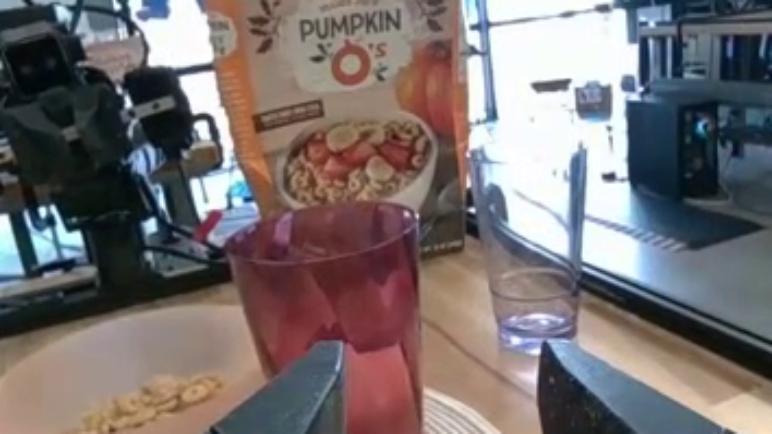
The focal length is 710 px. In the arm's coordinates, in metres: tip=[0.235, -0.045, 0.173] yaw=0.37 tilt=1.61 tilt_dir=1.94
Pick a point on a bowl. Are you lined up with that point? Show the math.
Bowl: at (184, 339)
Spot straight below the gripper: below the image
Offset right in the image: about -0.184 m
Offset up in the image: about 0.375 m
Image right, in the arm's axes = (cos(yaw), sin(yaw)) = (cos(0.37), sin(0.37)) = (0.932, 0.362)
Image up, in the arm's axes = (-sin(yaw), cos(yaw)) = (-0.362, 0.932)
Move = offset right * image right + offset up * image up = -0.184 * (0.932, 0.362) + 0.375 * (-0.362, 0.932) = (-0.307, 0.283) m
Goal = tip + move = (0.235, -0.045) + (-0.307, 0.283) = (-0.072, 0.238) m
Distance to move = sqrt((-0.307)^2 + 0.283^2) = 0.418 m
Lined up (within 0.02 m)? 0.418 >= 0.02, so no
